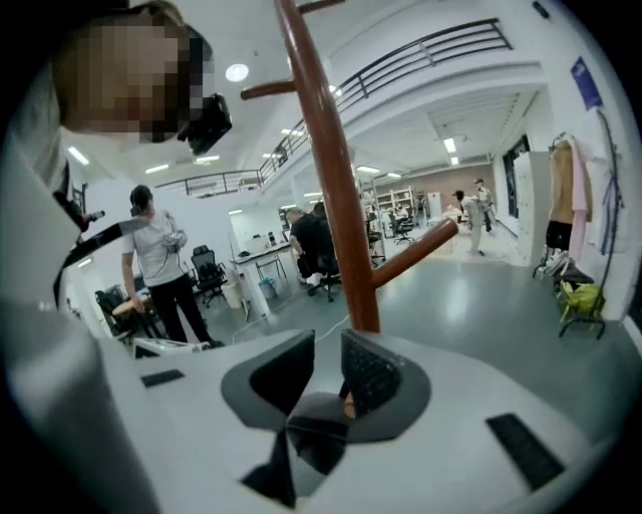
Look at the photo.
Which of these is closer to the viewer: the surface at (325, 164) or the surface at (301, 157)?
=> The surface at (325, 164)
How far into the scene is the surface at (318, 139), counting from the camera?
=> About 111 millimeters
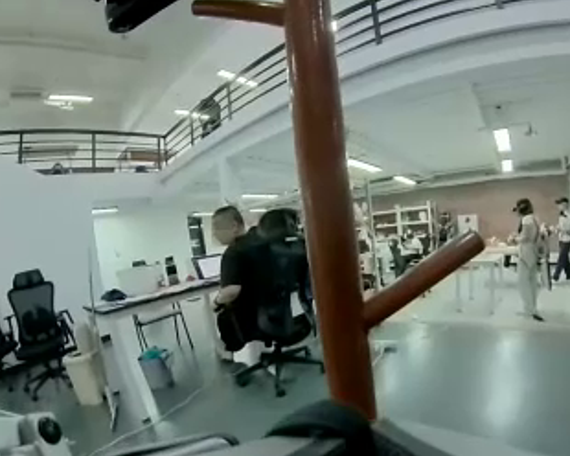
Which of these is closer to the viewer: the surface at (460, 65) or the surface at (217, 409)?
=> The surface at (217, 409)
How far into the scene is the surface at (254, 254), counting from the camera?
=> About 1872 millimeters
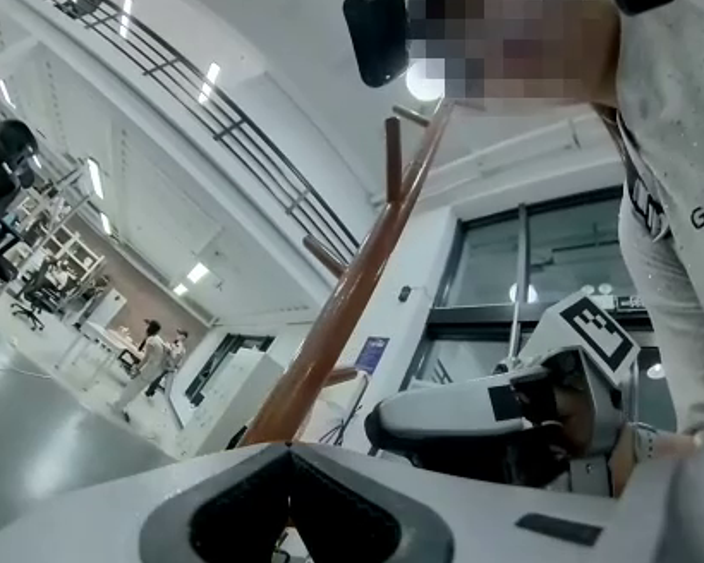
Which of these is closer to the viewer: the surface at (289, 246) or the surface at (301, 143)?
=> The surface at (289, 246)
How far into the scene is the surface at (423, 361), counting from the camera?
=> About 2997 millimeters
